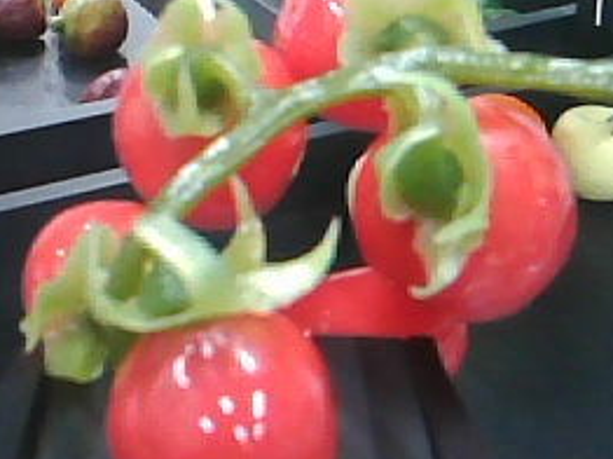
What's the distance to the red fruit located at <221, 443> from the camera position? That's 9 centimeters.
Distance of the point at <169, 66> from the lens? It's roughly 12 centimeters from the lens.
Depth of the point at <202, 24> from the viewer? Roughly 12 centimeters from the viewpoint.
Depth estimate for the point at <59, 8>, please. The depth is 128 centimeters.
depth from camera for the point at <38, 197> Estimated at 87 centimeters.
